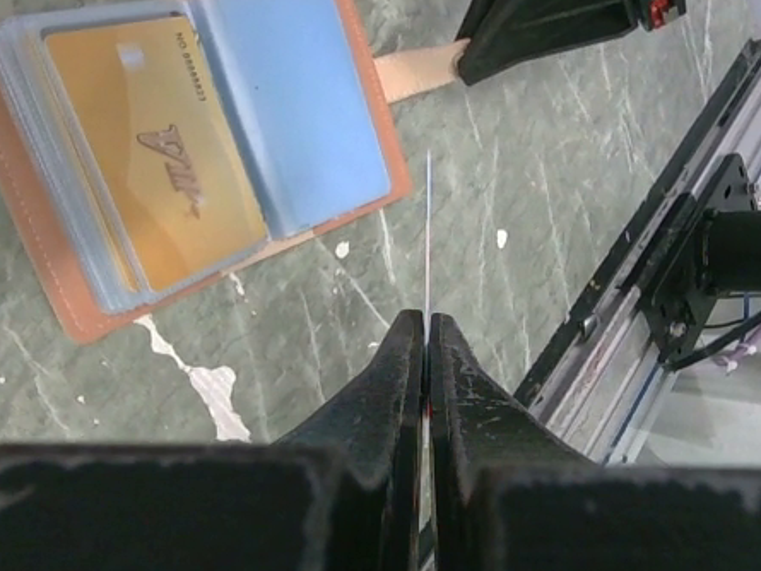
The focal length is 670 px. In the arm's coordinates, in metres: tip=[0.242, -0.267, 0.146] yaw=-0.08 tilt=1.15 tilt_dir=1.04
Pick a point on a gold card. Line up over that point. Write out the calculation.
Gold card: at (137, 79)
Spot straight below the gripper: (189, 317)
Gap right in the picture ~ -0.030 m
Gap up in the picture ~ 0.079 m
Picture right, in the arm's axes = (cos(yaw), sin(yaw)) = (cos(-0.08), sin(-0.08)) = (0.997, -0.080)
Picture up, in the arm's axes = (-sin(yaw), cos(yaw)) = (0.080, 0.997)
Move = gap right * picture right + gap up * picture up = -0.030 * (0.997, -0.080) + 0.079 * (0.080, 0.997) = (-0.024, 0.081) m
Goal = tip + move = (0.242, -0.267) + (-0.024, 0.081) = (0.218, -0.186) m
Length of the move = sqrt((-0.024)**2 + 0.081**2) = 0.084 m
Lined up already (within 0.02 m)? 0.084 >= 0.02, so no
